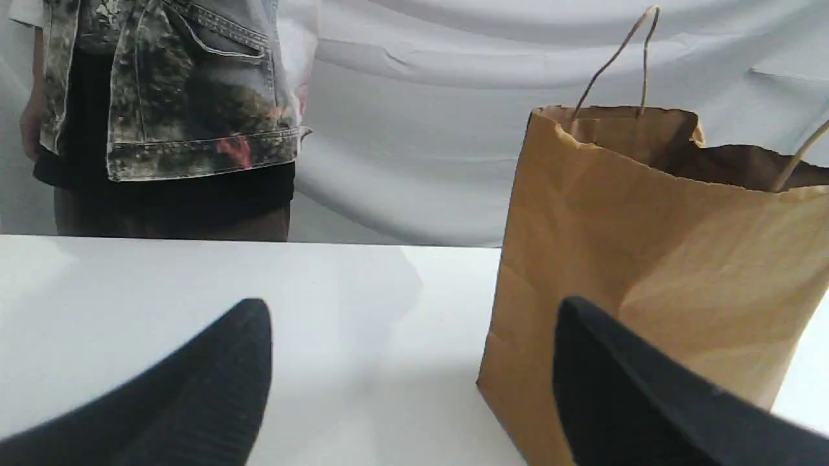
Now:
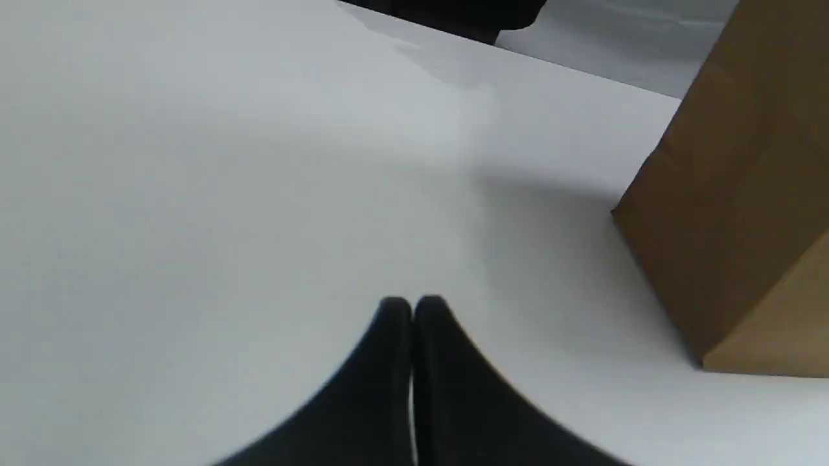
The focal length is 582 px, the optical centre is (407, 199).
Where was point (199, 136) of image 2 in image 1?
hidden
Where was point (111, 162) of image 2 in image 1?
out of view
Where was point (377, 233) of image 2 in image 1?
out of view
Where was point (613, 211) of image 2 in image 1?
[476, 382]
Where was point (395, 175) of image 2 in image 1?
[294, 407]
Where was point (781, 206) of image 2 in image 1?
hidden
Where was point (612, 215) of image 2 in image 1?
[477, 386]
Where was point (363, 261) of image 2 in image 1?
out of view
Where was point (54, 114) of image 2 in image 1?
out of view
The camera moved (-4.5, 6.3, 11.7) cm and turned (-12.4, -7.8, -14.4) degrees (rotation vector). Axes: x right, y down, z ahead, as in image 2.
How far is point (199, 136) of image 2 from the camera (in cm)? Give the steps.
In image 1: hidden, so can't triangulate
Estimated depth ≈ 40.2 cm
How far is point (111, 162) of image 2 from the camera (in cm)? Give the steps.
In image 1: out of view, so can't triangulate
Estimated depth ≈ 36.1 cm
